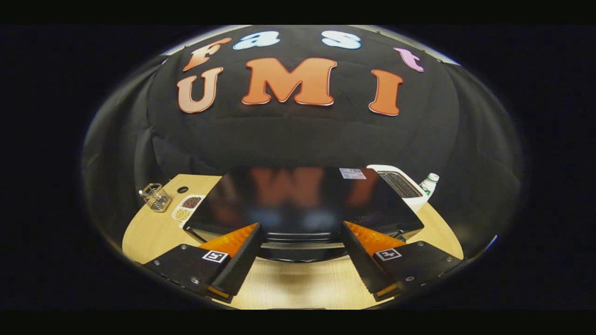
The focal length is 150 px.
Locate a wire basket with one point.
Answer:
(156, 197)

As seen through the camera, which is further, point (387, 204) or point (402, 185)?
point (402, 185)

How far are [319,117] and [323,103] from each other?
2.61 inches

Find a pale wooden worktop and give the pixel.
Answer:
[153,232]

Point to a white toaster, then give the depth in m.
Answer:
[400,184], 0.376 m

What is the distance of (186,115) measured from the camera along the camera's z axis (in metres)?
0.528

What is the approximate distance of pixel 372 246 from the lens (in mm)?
93

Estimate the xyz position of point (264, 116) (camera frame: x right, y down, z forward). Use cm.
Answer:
(-14.9, -26.5, 55.9)

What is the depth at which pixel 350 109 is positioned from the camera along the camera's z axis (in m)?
0.542

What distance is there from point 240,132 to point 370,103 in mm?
566

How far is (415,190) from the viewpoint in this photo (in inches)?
13.41

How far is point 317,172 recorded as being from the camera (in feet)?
1.025

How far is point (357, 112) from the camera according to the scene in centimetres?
54.9

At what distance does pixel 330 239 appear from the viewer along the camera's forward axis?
6.30 inches

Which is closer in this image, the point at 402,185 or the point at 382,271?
the point at 382,271

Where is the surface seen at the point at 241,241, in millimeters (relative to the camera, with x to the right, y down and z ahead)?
(-51, 66, 110)

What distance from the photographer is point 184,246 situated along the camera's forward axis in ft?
0.234

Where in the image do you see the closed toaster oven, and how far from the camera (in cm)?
[302, 204], 21.5 cm

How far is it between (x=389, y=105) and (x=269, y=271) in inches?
30.62

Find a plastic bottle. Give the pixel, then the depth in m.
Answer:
[429, 182], 0.366 m

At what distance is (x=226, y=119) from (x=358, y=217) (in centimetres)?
64.1

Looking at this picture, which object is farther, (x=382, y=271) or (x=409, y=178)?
(x=409, y=178)
